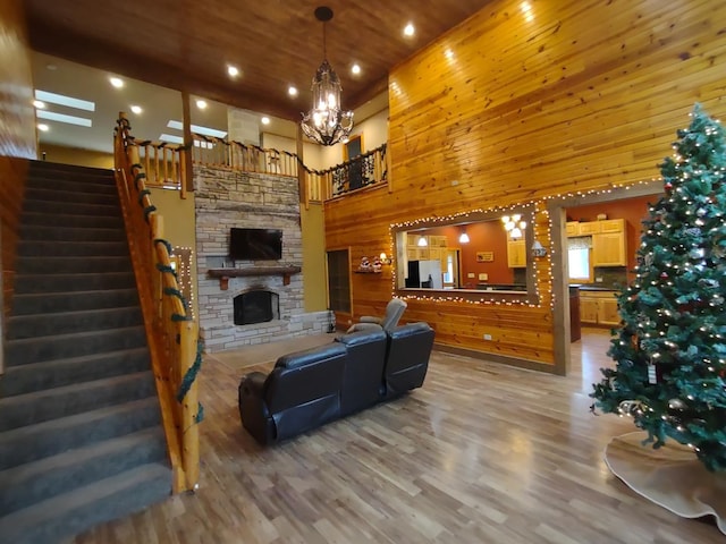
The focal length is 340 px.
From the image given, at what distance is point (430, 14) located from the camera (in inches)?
219

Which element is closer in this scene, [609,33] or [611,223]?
[609,33]

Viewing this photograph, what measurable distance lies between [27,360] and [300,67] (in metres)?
6.78

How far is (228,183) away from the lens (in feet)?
24.7

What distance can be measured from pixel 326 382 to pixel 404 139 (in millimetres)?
5295

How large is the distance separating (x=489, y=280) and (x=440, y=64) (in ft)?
17.7

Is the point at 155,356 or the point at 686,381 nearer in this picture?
the point at 686,381

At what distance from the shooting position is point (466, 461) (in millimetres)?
2656

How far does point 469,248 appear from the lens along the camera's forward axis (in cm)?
955

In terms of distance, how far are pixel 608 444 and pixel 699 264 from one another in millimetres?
1582

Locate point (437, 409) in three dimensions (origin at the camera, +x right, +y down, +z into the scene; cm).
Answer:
(80, 148, 366)

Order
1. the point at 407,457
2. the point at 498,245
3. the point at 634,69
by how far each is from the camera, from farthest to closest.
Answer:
1. the point at 498,245
2. the point at 634,69
3. the point at 407,457

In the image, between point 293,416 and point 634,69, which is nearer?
point 293,416

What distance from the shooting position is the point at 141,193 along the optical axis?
3.02m

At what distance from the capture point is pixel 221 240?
7.39 metres

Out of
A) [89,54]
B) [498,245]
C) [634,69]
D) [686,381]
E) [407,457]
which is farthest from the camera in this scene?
[498,245]

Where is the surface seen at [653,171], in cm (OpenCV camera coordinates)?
(329, -114, 385)

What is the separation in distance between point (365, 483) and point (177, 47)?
773 cm

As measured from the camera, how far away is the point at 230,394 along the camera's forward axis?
4.35 m

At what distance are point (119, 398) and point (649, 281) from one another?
13.2ft

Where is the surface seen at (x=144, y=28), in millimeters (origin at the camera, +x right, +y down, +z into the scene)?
(-3752, -4181, 5844)

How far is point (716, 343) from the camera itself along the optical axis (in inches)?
84.7

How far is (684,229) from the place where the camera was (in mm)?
2297
